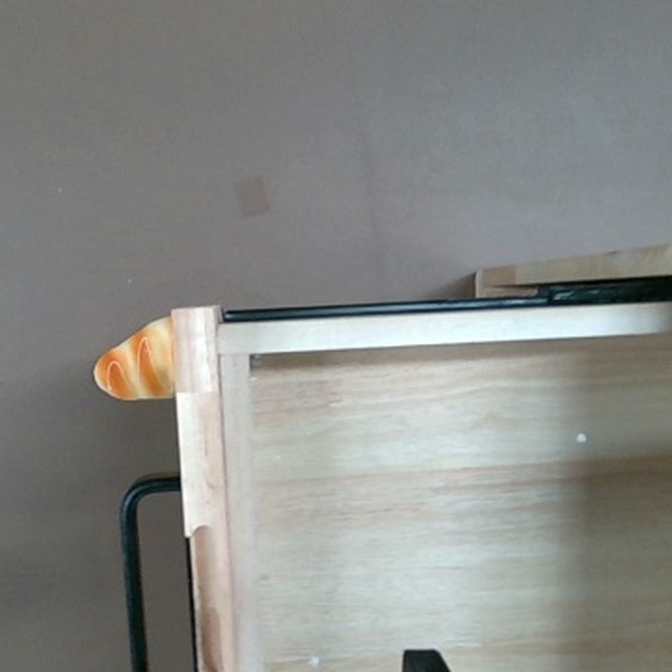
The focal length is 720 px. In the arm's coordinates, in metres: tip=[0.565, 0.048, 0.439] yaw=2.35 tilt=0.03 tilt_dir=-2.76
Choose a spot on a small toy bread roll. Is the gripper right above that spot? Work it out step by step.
Small toy bread roll: at (134, 369)
Where the gripper would land: (203, 485)
Error right in the picture ≈ -0.061 m
Error up in the picture ≈ 0.021 m
Picture right, in the arm's axes = (cos(yaw), sin(yaw)) = (cos(2.35), sin(2.35)) = (-0.703, 0.711)
Picture up, in the arm's axes = (-sin(yaw), cos(yaw)) = (-0.711, -0.703)
Move = error right · picture right + error up · picture up = -0.061 · (-0.703, 0.711) + 0.021 · (-0.711, -0.703) = (0.028, -0.058) m
Target = tip + move = (0.565, 0.048) + (0.028, -0.058) = (0.593, -0.010) m
Length of the move = √(0.028² + (-0.058)²) = 0.064 m
Lined up (within 0.02 m)? 0.064 ≥ 0.02, so no
